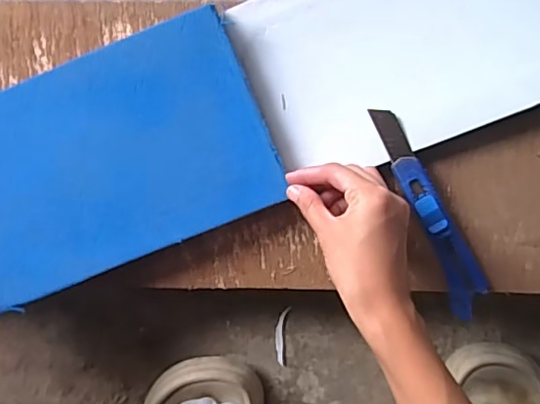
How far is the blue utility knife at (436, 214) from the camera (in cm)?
42.6
